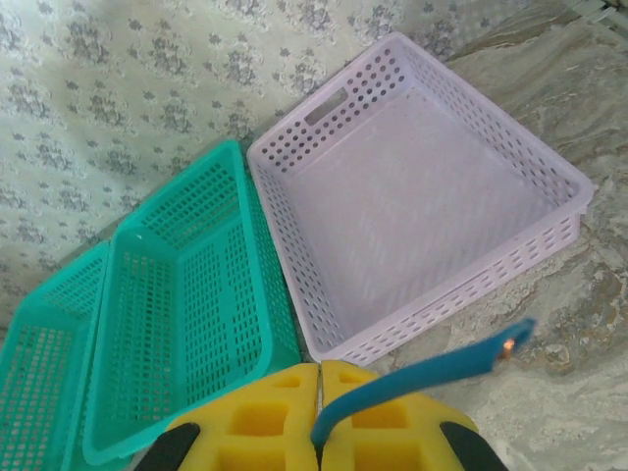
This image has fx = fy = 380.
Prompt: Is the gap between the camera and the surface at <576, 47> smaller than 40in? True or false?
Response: True

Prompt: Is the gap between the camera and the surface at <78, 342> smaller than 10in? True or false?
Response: False

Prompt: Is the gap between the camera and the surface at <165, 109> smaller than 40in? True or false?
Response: True

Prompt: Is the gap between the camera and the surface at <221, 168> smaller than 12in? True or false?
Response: False

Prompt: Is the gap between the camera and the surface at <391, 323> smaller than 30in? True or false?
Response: True

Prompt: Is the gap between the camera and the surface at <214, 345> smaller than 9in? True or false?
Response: False

